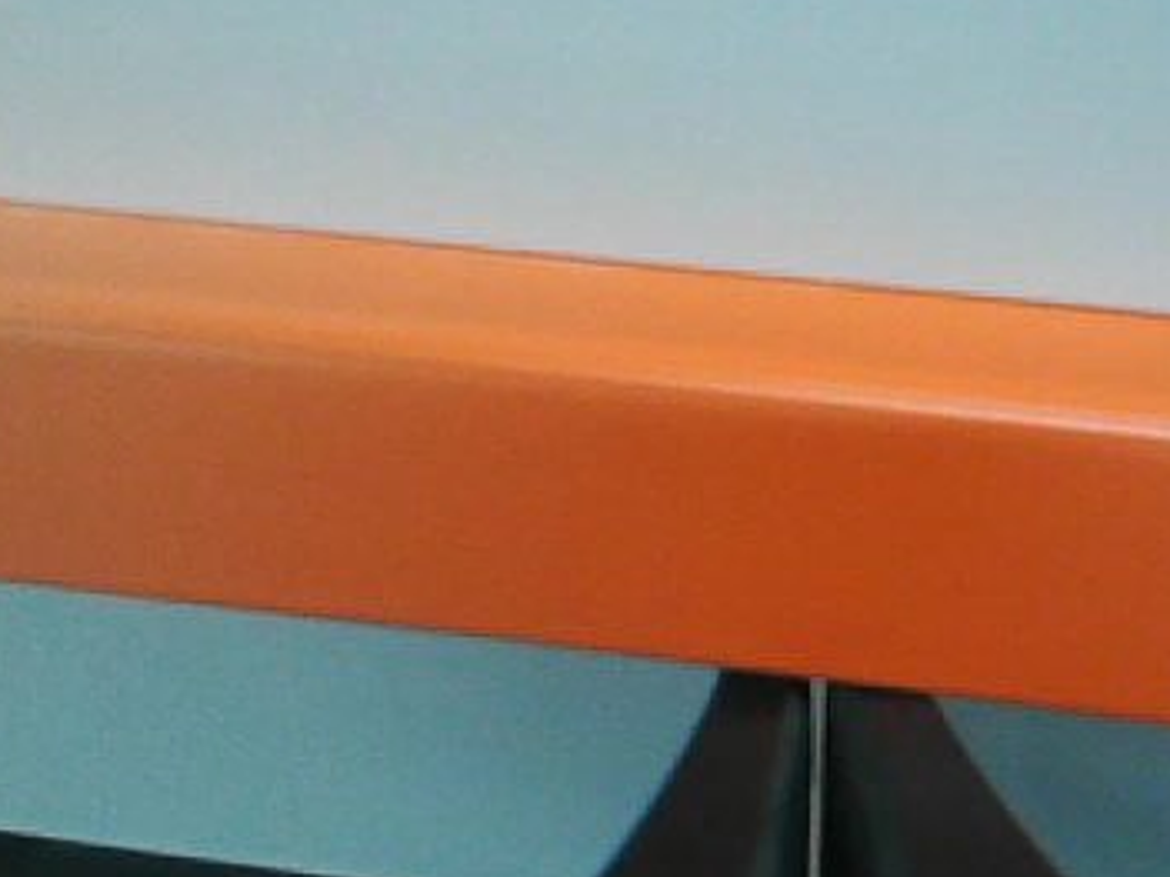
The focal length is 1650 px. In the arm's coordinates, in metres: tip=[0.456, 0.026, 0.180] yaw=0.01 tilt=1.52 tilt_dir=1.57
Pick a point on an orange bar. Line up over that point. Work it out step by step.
Orange bar: pixel (811, 515)
Where the gripper would land: (815, 769)
Error right in the picture: about -0.002 m
Error up in the picture: about -0.005 m (measured parallel to the ground, though from here the point appears above the landing spot)
Picture right, in the arm's axes = (cos(yaw), sin(yaw)) = (cos(0.01), sin(0.01)) = (1.000, 0.010)
Picture up, in the arm's axes = (-sin(yaw), cos(yaw)) = (-0.010, 1.000)
Move = error right * picture right + error up * picture up = -0.002 * (1.000, 0.010) + (-0.005) * (-0.010, 1.000) = (-0.002, -0.005) m
Goal = tip + move = (0.456, 0.026) + (-0.002, -0.005) = (0.454, 0.021) m
Length of the move = sqrt((-0.002)^2 + (-0.005)^2) = 0.005 m
Lined up already (within 0.02 m)? 0.005 < 0.02, so yes
